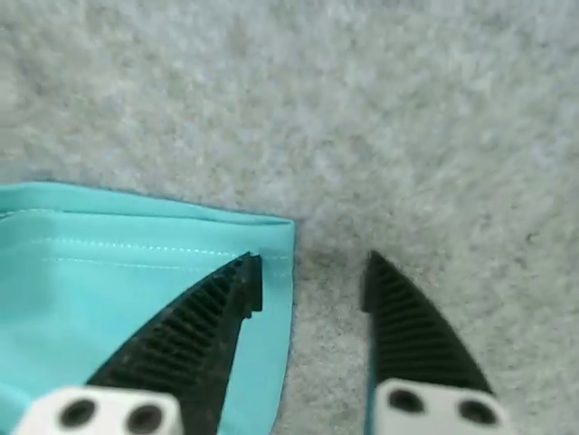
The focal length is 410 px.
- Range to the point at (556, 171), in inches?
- 4.4 in
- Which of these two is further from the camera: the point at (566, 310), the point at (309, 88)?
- the point at (566, 310)
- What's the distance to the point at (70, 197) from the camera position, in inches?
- 4.8 in
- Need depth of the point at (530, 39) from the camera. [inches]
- 3.8 in
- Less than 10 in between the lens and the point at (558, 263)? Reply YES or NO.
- YES
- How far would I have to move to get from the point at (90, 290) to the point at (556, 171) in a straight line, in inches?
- 5.6 in
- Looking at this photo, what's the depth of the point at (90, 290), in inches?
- 5.3 in
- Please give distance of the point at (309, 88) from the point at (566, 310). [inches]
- 4.3 in
